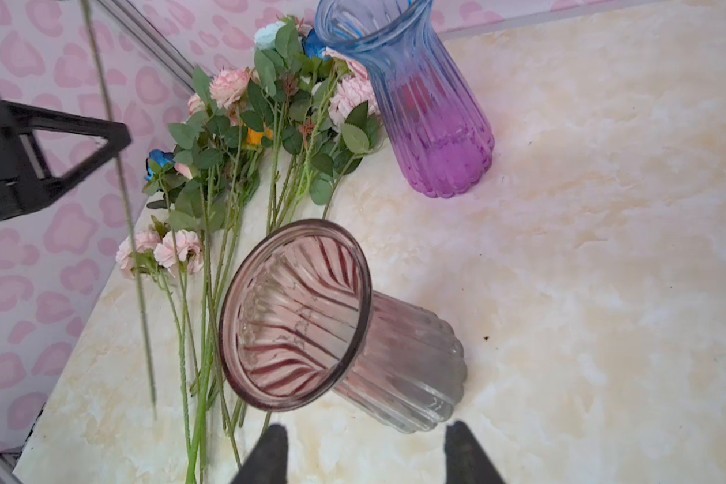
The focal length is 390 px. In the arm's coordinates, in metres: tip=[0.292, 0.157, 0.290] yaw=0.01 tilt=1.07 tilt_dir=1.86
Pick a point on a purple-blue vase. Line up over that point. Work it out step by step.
Purple-blue vase: pixel (375, 6)
Going straight down, the gripper lands at: (518, 460)
Gap right in the picture ≈ -0.023 m
Gap up in the picture ≈ 0.301 m
Picture right, in the arm's axes = (cos(yaw), sin(yaw)) = (cos(0.01), sin(0.01)) = (1.000, 0.010)
Picture up, in the arm's axes = (-sin(yaw), cos(yaw)) = (-0.010, 1.000)
Move = gap right · picture right + gap up · picture up = -0.023 · (1.000, 0.010) + 0.301 · (-0.010, 1.000) = (-0.026, 0.301) m
New position = tip + move = (0.292, 0.157) + (-0.026, 0.301) = (0.266, 0.458) m
Length of the move = √((-0.026)² + 0.301²) = 0.302 m
Lined up before moving (within 0.02 m)? 0.302 ≥ 0.02, so no
